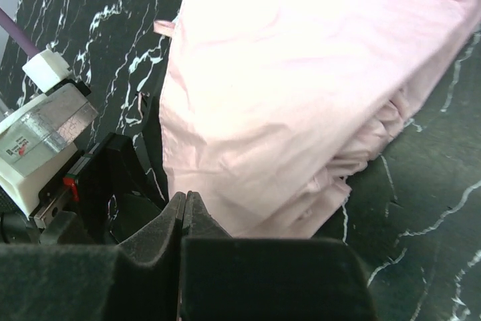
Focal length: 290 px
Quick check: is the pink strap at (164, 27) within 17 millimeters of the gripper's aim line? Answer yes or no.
no
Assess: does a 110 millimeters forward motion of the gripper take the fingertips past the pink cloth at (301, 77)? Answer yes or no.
yes
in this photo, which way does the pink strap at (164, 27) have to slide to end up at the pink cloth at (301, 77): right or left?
right
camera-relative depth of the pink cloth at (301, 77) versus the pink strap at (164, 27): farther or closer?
closer
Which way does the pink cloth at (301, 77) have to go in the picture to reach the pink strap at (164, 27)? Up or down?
up
